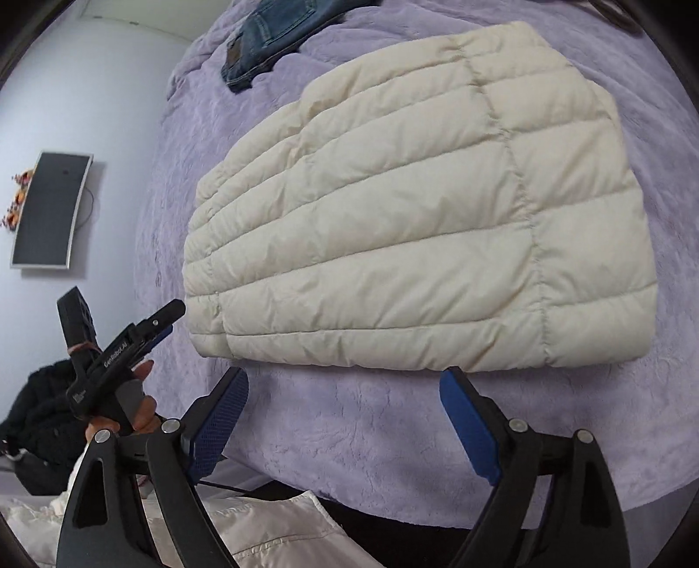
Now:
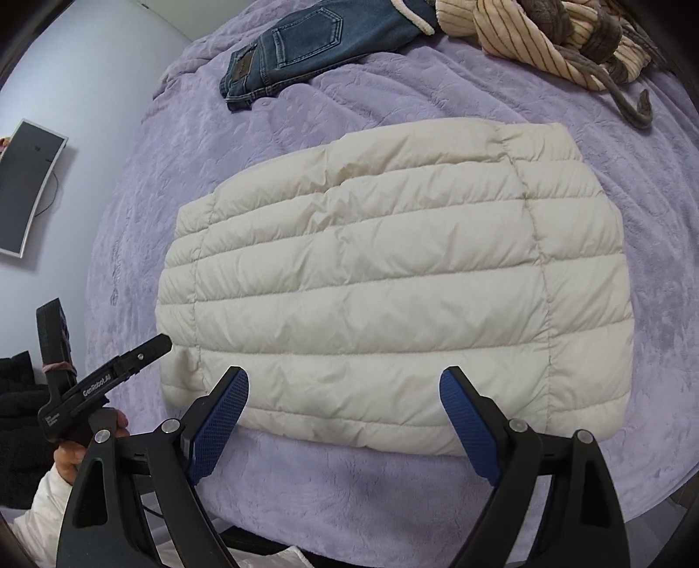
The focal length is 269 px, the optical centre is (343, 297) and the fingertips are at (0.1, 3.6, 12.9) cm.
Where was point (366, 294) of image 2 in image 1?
[330, 202]
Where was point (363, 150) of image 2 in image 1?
[325, 88]
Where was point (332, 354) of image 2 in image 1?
[308, 265]
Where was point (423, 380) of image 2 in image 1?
[387, 273]
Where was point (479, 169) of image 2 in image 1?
[429, 72]
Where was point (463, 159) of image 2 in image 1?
[414, 69]
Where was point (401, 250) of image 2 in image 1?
[355, 156]
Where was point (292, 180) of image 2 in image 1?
[275, 130]
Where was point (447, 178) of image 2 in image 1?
[397, 87]
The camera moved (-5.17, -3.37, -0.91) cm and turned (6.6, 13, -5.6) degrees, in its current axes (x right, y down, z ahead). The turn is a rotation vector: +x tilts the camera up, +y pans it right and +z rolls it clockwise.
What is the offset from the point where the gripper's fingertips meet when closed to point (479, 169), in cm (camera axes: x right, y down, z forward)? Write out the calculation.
Same point in image 1: (429, 72)
Lens distortion: too large to triangulate
Depth ≈ 17.4 cm
Right of the camera ≈ 10.7 cm
Down from the camera ≈ -10.1 cm
From the fingertips = (right, down, depth) - fingertips = (10.7, -10.1, 17.4) - (0.1, 3.6, 12.9) = (10.6, -13.7, 4.5) cm
Between the fingers? no
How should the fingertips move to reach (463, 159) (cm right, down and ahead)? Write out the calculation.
Same point in image 1: (414, 69)
Lens distortion: too large to triangulate
Depth ≈ 17.8 cm
Right of the camera ≈ 9.6 cm
Down from the camera ≈ -11.0 cm
From the fingertips = (right, down, depth) - fingertips = (9.6, -11.0, 17.8) - (0.1, 3.6, 12.9) = (9.5, -14.6, 4.9) cm
Between the fingers? no
